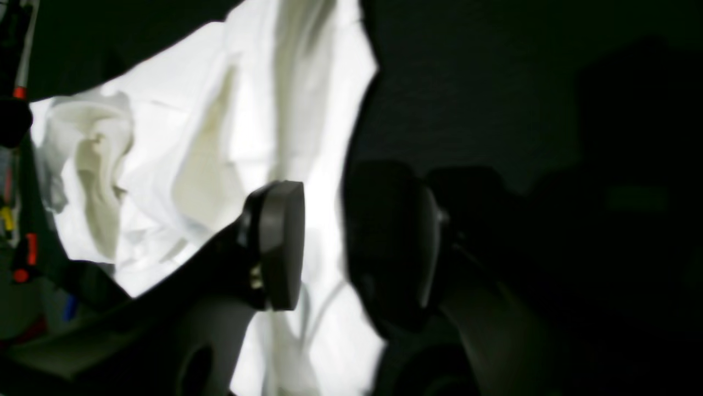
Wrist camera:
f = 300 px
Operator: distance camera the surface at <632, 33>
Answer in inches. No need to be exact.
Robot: ~4 in
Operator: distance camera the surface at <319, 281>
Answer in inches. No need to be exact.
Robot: ~6 in
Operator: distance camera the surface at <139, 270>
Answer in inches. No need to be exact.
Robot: ~10 in
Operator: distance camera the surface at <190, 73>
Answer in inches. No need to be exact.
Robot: ~8 in
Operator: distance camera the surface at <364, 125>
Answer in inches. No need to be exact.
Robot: ~6 in
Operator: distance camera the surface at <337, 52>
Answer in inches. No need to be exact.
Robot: ~6 in
